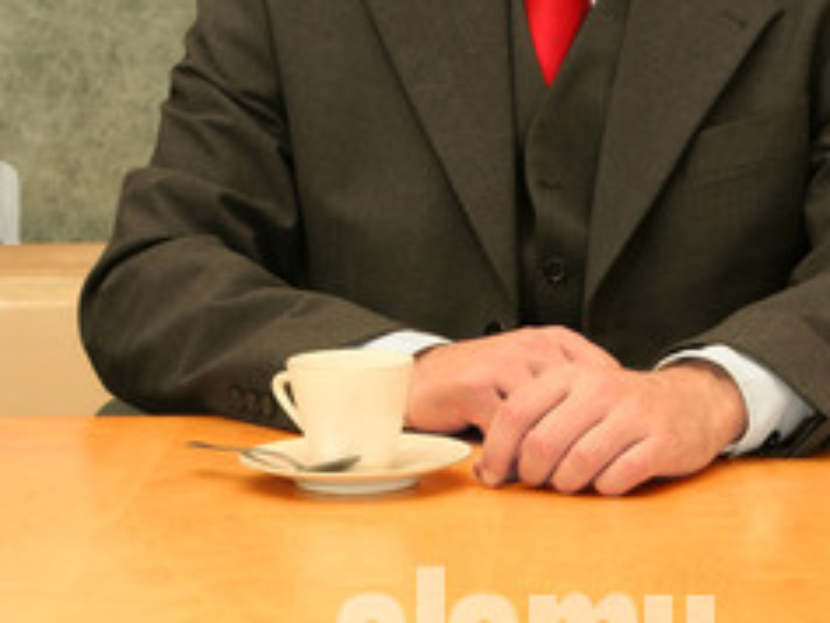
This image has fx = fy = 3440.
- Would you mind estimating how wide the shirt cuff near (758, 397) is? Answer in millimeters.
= 72
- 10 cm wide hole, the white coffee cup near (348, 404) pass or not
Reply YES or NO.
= YES
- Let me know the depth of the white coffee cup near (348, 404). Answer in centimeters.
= 194.3
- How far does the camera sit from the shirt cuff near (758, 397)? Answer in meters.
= 2.029
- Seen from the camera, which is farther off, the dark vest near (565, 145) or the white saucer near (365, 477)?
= dark vest
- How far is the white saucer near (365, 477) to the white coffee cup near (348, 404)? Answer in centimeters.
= 6.9
